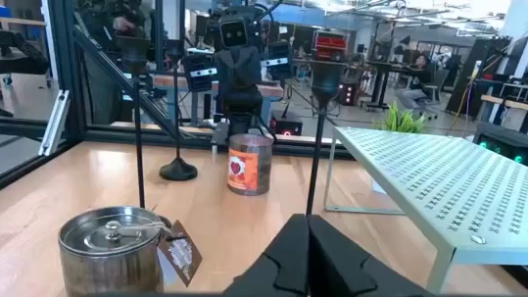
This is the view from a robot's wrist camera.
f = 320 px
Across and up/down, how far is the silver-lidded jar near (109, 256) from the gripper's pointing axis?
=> Left by 13.3 centimeters, then down by 7.9 centimeters.
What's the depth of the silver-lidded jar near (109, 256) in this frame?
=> Approx. 22.9 centimeters.
